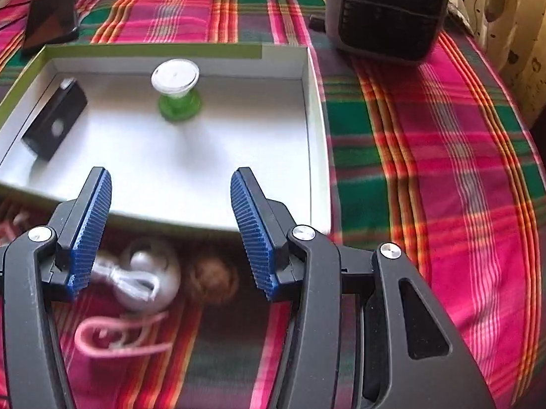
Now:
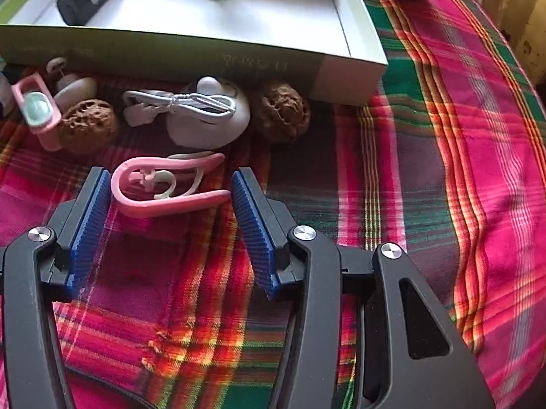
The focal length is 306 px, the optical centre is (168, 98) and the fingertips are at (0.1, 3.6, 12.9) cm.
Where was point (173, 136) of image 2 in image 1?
[118, 299]
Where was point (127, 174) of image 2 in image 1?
[85, 331]
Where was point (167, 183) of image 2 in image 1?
[119, 334]
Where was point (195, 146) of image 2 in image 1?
[138, 309]
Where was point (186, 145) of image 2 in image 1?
[130, 308]
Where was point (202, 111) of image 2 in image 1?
[131, 291]
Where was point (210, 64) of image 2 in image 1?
[150, 229]
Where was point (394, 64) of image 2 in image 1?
[362, 188]
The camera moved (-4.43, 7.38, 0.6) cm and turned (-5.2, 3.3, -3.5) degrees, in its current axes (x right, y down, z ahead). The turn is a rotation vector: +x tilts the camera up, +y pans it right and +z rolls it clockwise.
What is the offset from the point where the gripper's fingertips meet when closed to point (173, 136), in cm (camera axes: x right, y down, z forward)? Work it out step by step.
Same point in image 1: (118, 299)
Lens distortion: too large to triangulate
Depth ~ 13.9 cm
Right of the camera = (x - centre x) * depth / focal length = (173 - 168) * 13.9 / 306 = 0.2 cm
Down from the camera = (y - centre y) * depth / focal length = (136 - 98) * 13.9 / 306 = 1.7 cm
Offset = (right, down, depth) - fingertips = (0.2, 1.7, 13.9) - (0.1, 3.6, 12.9) = (0.1, -1.9, 1.0) cm
Is that point where the fingertips would close? maybe
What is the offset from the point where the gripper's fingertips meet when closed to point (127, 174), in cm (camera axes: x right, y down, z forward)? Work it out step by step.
Same point in image 1: (85, 331)
Lens distortion: too large to triangulate
Depth ~ 12.2 cm
Right of the camera = (x - centre x) * depth / focal length = (127 - 168) * 12.2 / 306 = -1.6 cm
Down from the camera = (y - centre y) * depth / focal length = (174 - 98) * 12.2 / 306 = 3.0 cm
Offset = (right, down, depth) - fingertips = (-1.6, 3.0, 12.2) - (0.1, 3.6, 12.9) = (-1.7, -0.6, -0.7) cm
Is that point where the fingertips would close? yes
